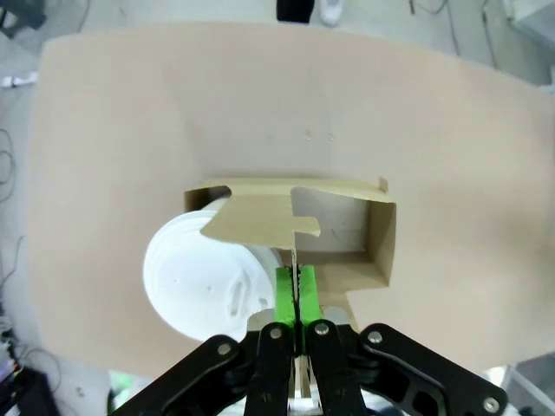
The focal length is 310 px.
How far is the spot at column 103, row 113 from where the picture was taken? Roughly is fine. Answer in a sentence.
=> The estimated depth of the spot at column 103, row 113 from the camera is 15 inches.
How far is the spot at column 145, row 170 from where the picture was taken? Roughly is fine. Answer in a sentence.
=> The estimated depth of the spot at column 145, row 170 from the camera is 15 inches.
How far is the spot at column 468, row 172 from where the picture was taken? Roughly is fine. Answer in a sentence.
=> The estimated depth of the spot at column 468, row 172 from the camera is 16 inches.
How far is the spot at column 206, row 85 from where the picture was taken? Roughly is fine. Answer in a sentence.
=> The estimated depth of the spot at column 206, row 85 from the camera is 15 inches.
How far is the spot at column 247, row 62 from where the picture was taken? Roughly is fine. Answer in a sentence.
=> The estimated depth of the spot at column 247, row 62 from the camera is 15 inches.
